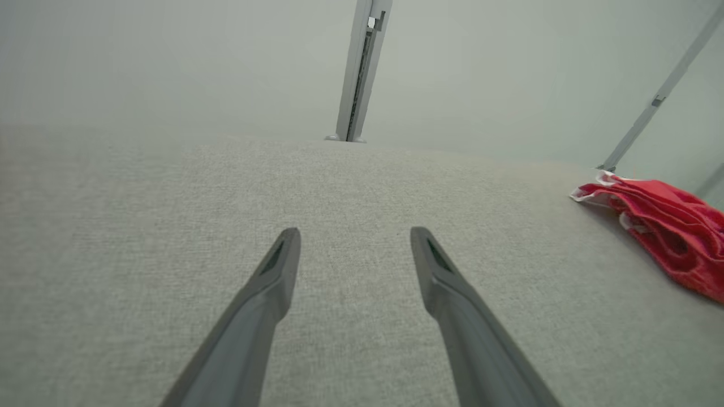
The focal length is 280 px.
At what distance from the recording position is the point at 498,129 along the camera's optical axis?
2.613 feet

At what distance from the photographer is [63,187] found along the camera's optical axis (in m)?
0.179

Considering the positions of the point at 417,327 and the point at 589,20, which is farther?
the point at 589,20

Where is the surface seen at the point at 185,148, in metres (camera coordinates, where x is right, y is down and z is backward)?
(-0.162, -0.063, -0.253)

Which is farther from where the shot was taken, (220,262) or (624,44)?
(624,44)

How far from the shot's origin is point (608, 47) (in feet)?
2.326

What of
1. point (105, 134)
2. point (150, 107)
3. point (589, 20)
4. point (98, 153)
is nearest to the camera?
point (98, 153)

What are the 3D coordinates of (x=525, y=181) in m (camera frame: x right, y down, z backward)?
(0.205, -0.044, -0.343)

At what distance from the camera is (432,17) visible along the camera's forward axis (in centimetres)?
57.3

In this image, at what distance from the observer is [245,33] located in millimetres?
511

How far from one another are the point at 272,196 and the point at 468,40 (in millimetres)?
640

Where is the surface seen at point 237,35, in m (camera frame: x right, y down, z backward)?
(-0.233, -0.340, -0.509)

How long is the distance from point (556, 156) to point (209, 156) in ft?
3.471

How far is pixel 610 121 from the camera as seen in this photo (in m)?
0.883

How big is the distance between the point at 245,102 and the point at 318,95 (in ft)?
0.515

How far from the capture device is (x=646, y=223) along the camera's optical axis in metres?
0.269

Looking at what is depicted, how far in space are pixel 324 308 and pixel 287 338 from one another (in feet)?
0.078

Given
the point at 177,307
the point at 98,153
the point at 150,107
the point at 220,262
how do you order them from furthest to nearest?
the point at 150,107, the point at 98,153, the point at 220,262, the point at 177,307

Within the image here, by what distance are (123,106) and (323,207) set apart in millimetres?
590

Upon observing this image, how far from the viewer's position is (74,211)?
16.4cm

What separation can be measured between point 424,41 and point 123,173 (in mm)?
617

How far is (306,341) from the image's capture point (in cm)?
12.9
